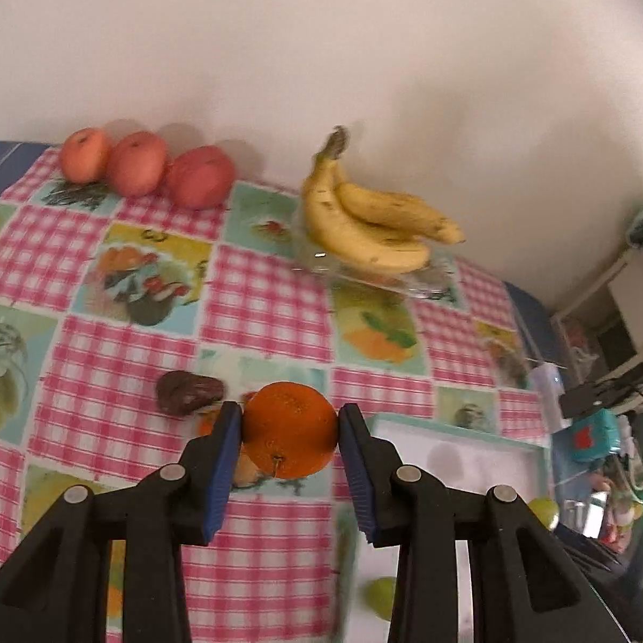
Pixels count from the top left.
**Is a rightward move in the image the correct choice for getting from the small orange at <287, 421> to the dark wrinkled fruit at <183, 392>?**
no

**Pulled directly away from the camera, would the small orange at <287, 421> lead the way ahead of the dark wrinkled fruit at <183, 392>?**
no

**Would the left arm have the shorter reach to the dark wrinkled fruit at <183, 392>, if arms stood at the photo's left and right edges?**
yes

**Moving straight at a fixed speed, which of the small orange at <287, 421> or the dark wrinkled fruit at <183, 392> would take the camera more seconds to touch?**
the dark wrinkled fruit

